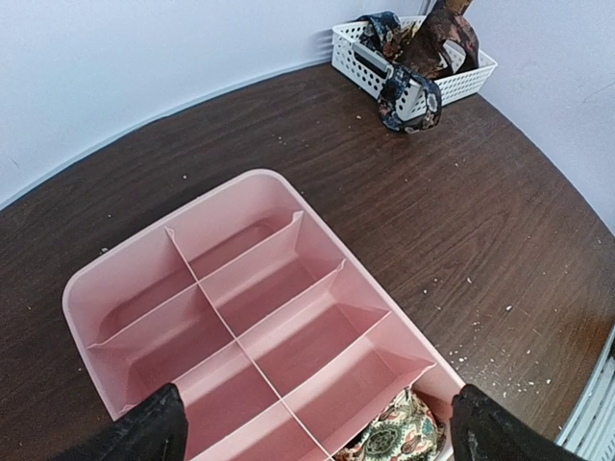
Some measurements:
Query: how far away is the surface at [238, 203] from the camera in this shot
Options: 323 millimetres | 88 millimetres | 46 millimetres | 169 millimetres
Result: 323 millimetres
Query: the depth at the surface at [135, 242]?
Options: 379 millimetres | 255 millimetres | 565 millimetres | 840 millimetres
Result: 255 millimetres
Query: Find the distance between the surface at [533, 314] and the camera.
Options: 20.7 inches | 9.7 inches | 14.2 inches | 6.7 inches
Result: 14.2 inches
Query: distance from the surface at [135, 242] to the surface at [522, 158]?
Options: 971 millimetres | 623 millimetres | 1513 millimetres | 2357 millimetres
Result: 623 millimetres
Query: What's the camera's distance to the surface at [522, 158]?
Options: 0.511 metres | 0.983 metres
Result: 0.511 metres
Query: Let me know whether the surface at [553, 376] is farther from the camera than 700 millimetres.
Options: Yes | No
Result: No
